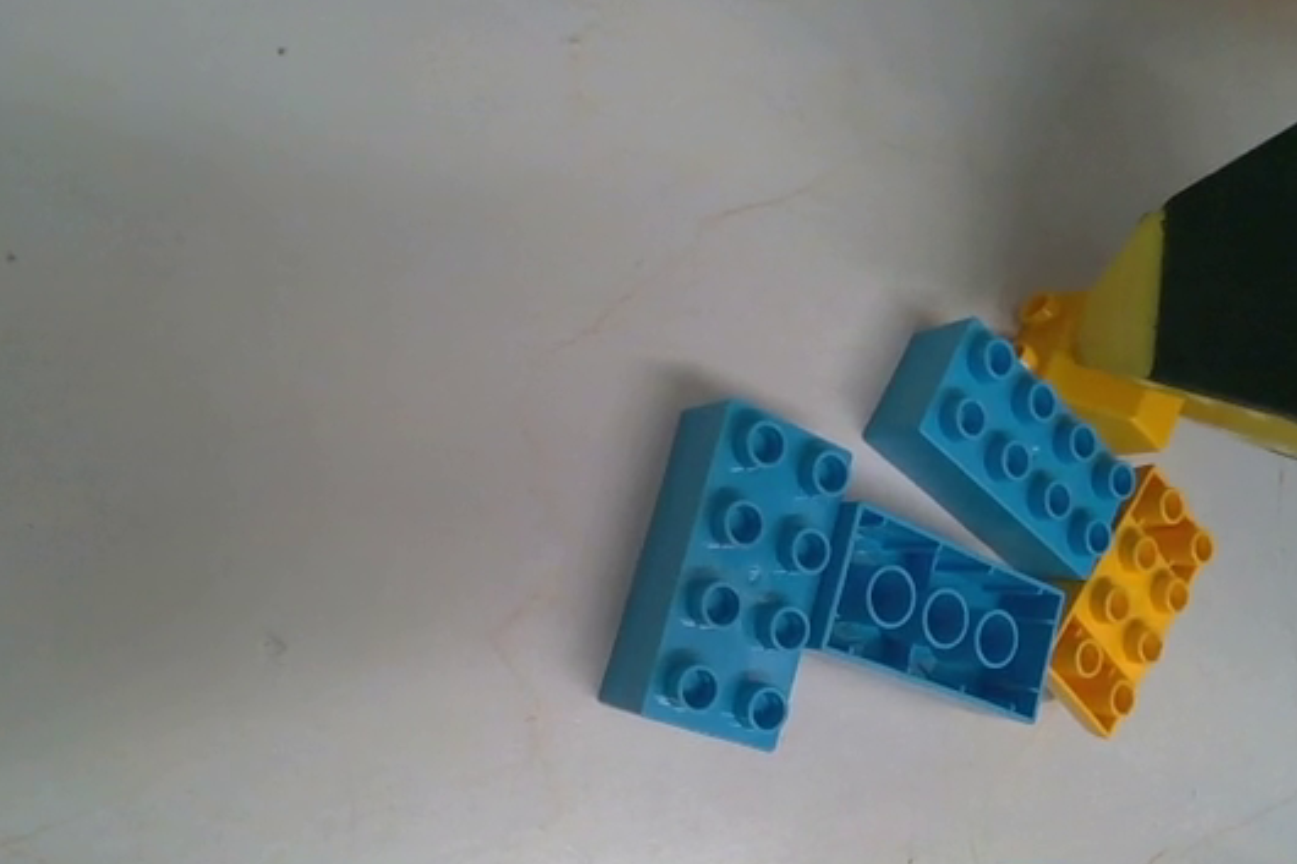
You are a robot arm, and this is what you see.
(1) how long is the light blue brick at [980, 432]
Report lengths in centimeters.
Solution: 6.6 centimeters
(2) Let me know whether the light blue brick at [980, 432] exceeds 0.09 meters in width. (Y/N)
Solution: N
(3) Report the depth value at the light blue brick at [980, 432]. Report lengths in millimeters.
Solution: 209 millimeters
